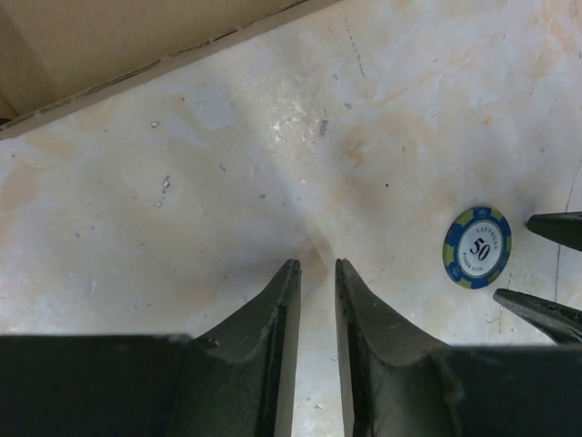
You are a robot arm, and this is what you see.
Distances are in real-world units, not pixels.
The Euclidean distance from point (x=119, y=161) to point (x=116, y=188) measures 0.9 centimeters.
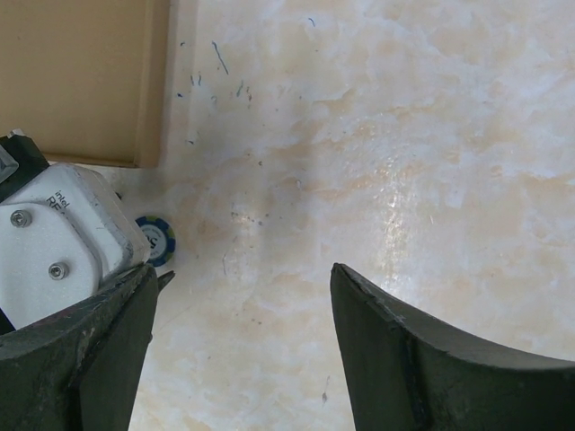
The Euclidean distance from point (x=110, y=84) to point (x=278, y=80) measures 12.4 centimeters.
